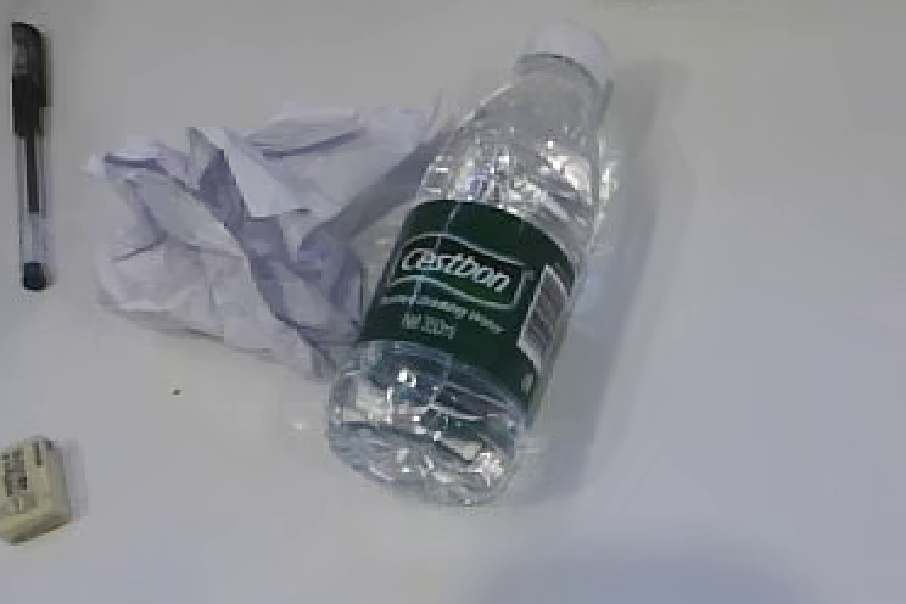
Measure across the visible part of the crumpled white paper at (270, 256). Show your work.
Real size ≈ 7.9 cm
Edge pixels: (267, 122), (274, 360)
Apparent size = √((274 - 267)² + (360 - 122)²) = 238 px
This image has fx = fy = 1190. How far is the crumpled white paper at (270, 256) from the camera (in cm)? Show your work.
Depth = focal length × real size / apparent size = 1190 × 7.9 / 238 = 39.5 cm
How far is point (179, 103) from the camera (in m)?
0.507
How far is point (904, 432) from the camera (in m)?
0.375
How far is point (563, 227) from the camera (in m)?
0.388
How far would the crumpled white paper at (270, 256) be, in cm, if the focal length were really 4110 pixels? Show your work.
Depth = focal length × real size / apparent size = 4110 × 7.9 / 238 = 136.4 cm
